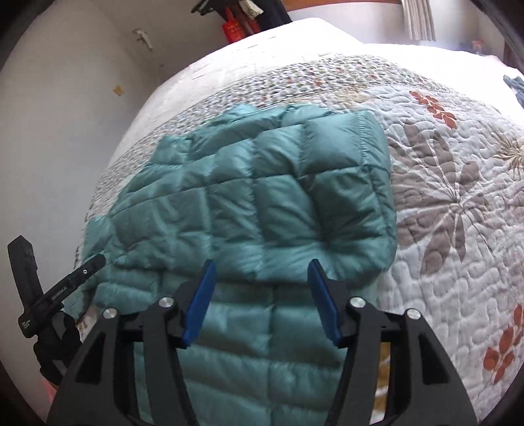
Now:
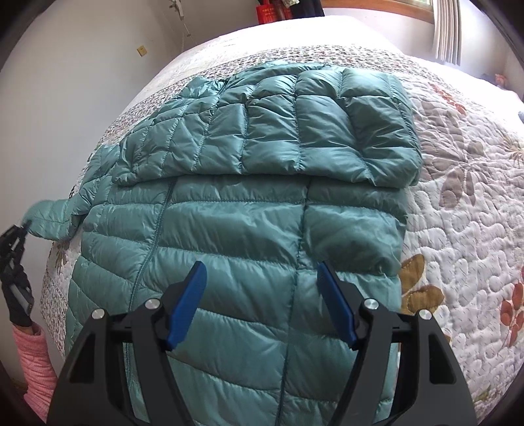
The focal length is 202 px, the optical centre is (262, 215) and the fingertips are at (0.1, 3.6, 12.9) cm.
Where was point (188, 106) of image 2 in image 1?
[156, 186]
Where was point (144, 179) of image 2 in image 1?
[138, 266]
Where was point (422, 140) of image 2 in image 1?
[405, 190]
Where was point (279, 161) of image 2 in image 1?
[241, 273]
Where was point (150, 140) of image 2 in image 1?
[132, 227]
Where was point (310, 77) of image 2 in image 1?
[267, 148]
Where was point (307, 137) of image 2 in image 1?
[269, 236]
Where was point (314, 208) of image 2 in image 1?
[280, 313]
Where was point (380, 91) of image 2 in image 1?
[347, 160]
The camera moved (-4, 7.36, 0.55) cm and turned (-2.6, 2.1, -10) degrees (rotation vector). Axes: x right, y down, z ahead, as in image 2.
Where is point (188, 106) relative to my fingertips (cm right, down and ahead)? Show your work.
Match in image 1: (156, 186)
Lens distortion: too large to triangulate
Depth ≈ 23.3 cm
Right of the camera ≈ -10.1 cm
Down from the camera ≈ -14.7 cm
From the fingertips = (right, down, depth) − fingertips = (-10.1, -14.7, 23.3) − (0.1, 3.6, 12.9) = (-10.2, -18.3, 10.4) cm
If I closed now, would that point be between the fingertips? no
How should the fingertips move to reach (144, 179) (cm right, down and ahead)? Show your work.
Match in image 1: (138, 266)
Lens distortion: too large to triangulate
Depth ≈ 21.9 cm
Right of the camera ≈ -14.8 cm
Down from the camera ≈ -4.4 cm
From the fingertips = (right, down, depth) − fingertips = (-14.8, -4.4, 21.9) − (0.1, 3.6, 12.9) = (-14.9, -8.0, 9.0) cm
If I closed now, would that point be between the fingertips? no
